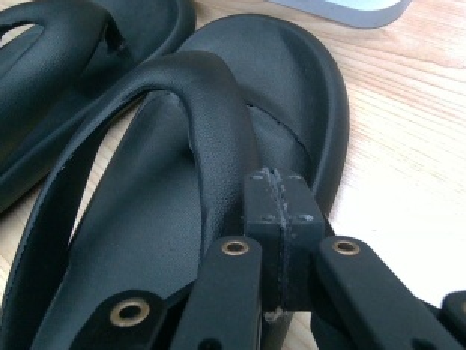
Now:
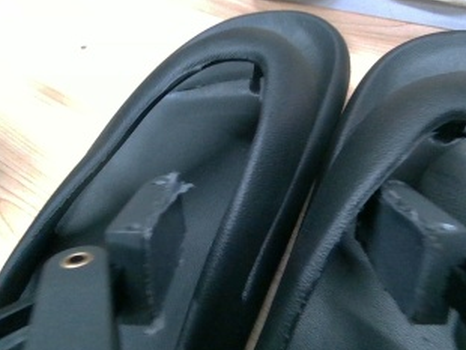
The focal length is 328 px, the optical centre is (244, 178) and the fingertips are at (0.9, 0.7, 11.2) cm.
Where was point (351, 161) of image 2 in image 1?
[97, 107]
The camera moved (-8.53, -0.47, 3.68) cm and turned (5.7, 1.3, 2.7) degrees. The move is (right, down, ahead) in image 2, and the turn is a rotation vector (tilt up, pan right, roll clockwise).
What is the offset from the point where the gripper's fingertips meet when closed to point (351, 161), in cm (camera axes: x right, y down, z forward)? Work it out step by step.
Match in image 1: (97, 107)
Lens distortion: small
Without the rotation = (97, 107) rotated by (-5.7, -1.3, -2.7) degrees = (88, 147)
Shift in x = 88 - 351 = -263 px
Pixels from centre = 88 - 244 = -156 px
Depth = (focal length * move right - pixels from centre * move ahead) / shift = (328 * (-8.53) - (-156) * 3.68) / (-263) = (-2797.84 - (-574.08)) / (-263) = -2223.76 / (-263) = 8.5 cm
Right of the camera = (x - centre x) * depth / focal length = (351 - 244) * 8.5 / 328 = 2.8 cm
Down from the camera = (y - centre y) * depth / focal length = (161 - 178) * 8.5 / 328 = -0.4 cm
From the fingertips = (right, down, depth) - fingertips = (2.8, -0.4, 8.5) - (0.9, 0.7, 11.2) = (1.9, -1.1, -2.7) cm
Between the fingers? no
